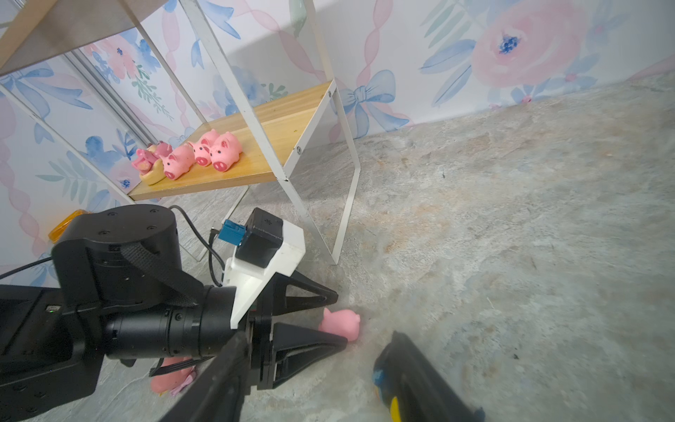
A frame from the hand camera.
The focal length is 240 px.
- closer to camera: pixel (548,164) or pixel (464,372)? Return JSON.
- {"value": "pixel (464,372)"}
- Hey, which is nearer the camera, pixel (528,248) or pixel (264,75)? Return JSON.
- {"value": "pixel (528,248)"}
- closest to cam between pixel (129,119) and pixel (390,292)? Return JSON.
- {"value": "pixel (390,292)"}
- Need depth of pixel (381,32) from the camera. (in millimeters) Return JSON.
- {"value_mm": 427}
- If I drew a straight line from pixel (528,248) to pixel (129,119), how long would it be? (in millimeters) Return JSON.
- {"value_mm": 970}
